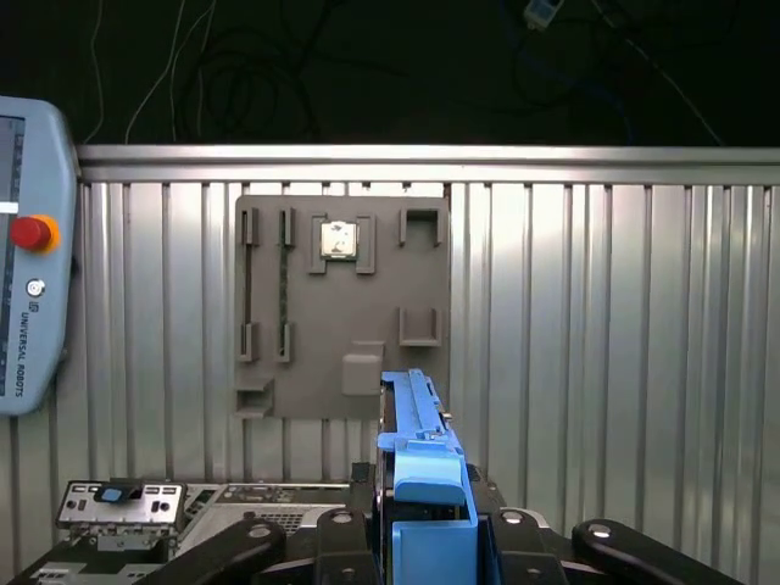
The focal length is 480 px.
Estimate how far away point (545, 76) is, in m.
1.293
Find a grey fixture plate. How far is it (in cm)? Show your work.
Location: (341, 305)
Opposite edges: (342, 196), (342, 418)
Apparent size = 418 - 196 = 222 px
Real size ≈ 21.7 cm
Depth = focal length · real size / apparent size = 480 · 21.7 / 222 = 46.9 cm
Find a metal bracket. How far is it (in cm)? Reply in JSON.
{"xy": [122, 500], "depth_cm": 34.7}
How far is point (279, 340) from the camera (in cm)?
45.4
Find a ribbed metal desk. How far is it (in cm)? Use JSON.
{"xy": [611, 366], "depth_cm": 48.1}
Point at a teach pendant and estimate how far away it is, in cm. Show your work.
Location: (31, 267)
Opposite edges: (38, 405), (39, 100)
Apparent size = √((39 - 38)² + (405 - 100)²) = 305 px
Real size ≈ 28.4 cm
Depth = focal length · real size / apparent size = 480 · 28.4 / 305 = 44.7 cm
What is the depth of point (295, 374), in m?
0.473
